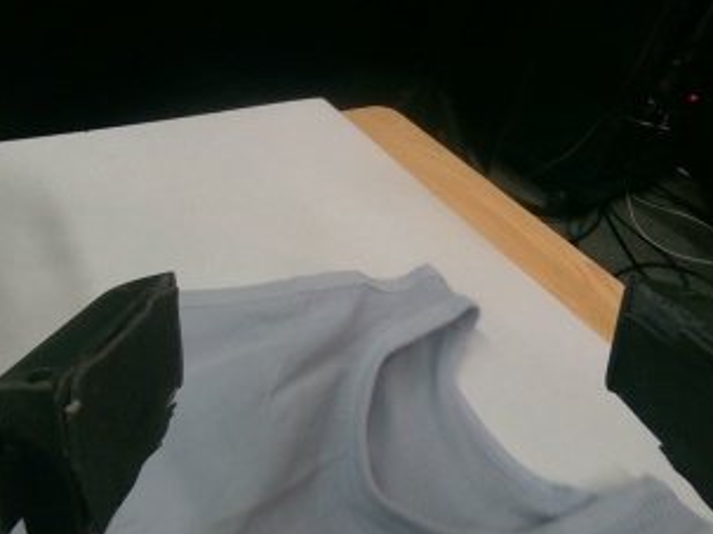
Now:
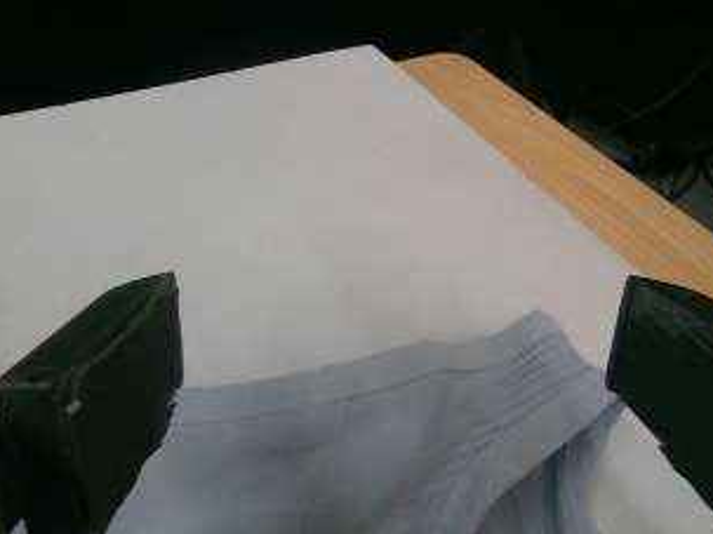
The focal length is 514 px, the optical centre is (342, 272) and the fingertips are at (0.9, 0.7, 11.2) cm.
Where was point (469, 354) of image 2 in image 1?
[382, 284]
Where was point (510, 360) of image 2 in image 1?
[407, 286]
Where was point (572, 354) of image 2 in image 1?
[446, 285]
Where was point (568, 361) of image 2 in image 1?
[442, 288]
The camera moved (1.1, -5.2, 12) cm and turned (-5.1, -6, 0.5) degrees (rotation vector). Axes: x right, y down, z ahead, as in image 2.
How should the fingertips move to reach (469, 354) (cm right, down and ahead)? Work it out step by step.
Match in image 1: (382, 284)
Lens distortion: small
With the camera's turn undone = (382, 284) rotated by (5.1, 6, -0.5) degrees = (437, 237)
Disparity in y = 237 − 354 = -117 px
Pixels from centre = 237 − 272 = -35 px
Depth = (focal length × move down − pixels from centre × move ahead) / disparity = (514 × (-5.2) − (-35) × 12) / (-117) = (-2672.8 − (-420)) / (-117) = -2252.8 / (-117) = 19.3 cm
Right of the camera = (x − centre x) × depth / focal length = (469 − 342) × 19.3 / 514 = 4.8 cm
Down from the camera = (y − centre y) × depth / focal length = (354 − 272) × 19.3 / 514 = 3.1 cm
Offset = (right, down, depth) − fingertips = (4.8, 3.1, 19.3) − (0.9, 0.7, 11.2) = (3.9, 2.4, 8.1) cm
Would closing now pinch that exact spot? no
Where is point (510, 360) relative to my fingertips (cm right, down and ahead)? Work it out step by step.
Match in image 1: (407, 286)
Lens distortion: small
With the camera's turn undone = (407, 286) rotated by (5.1, 6, -0.5) degrees = (463, 239)
Disparity in y = 239 − 360 = -121 px
Pixels from centre = 239 − 272 = -33 px
Depth = (focal length × move down − pixels from centre × move ahead) / disparity = (514 × (-5.2) − (-33) × 12) / (-121) = (-2672.8 − (-396)) / (-121) = -2276.8 / (-121) = 18.8 cm
Right of the camera = (x − centre x) × depth / focal length = (510 − 342) × 18.8 / 514 = 6.1 cm
Down from the camera = (y − centre y) × depth / focal length = (360 − 272) × 18.8 / 514 = 3.2 cm
Offset = (right, down, depth) − fingertips = (6.1, 3.2, 18.8) − (0.9, 0.7, 11.2) = (5.2, 2.5, 7.6) cm
Would closing now pinch that exact spot? no
